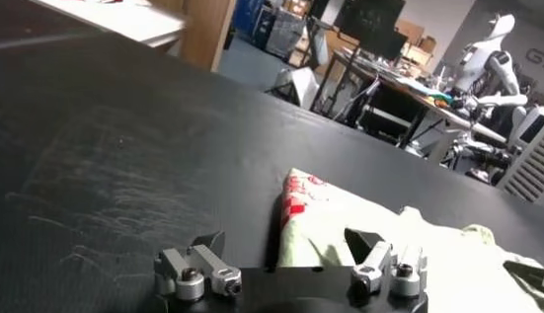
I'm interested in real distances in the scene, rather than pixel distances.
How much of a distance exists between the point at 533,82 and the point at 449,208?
9.351 metres

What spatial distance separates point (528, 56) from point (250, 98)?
30.349ft

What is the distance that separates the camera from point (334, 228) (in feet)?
0.871

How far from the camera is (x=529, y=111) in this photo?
1838 millimetres

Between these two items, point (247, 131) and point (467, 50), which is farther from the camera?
point (467, 50)

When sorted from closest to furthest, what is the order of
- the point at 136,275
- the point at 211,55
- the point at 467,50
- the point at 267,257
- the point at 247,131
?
the point at 136,275 → the point at 267,257 → the point at 247,131 → the point at 211,55 → the point at 467,50

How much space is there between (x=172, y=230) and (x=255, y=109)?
319 millimetres

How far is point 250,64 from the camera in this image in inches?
185.42

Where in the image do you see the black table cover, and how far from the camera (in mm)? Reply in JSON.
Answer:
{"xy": [86, 154], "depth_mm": 254}

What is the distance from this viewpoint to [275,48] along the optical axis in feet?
20.021

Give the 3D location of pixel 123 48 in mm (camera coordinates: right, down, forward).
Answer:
(-235, -170, 515)

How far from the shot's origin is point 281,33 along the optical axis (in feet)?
19.544

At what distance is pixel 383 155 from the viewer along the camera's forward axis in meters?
0.564

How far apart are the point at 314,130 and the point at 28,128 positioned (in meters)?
0.381

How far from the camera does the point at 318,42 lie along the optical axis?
12.063ft

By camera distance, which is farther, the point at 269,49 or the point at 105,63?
the point at 269,49

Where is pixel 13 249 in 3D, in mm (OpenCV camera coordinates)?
(-131, 47, 164)

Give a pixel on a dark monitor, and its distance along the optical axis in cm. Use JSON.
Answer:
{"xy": [377, 22], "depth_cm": 207.6}

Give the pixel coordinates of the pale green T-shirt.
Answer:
(431, 273)

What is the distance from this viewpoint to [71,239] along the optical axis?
0.597 feet
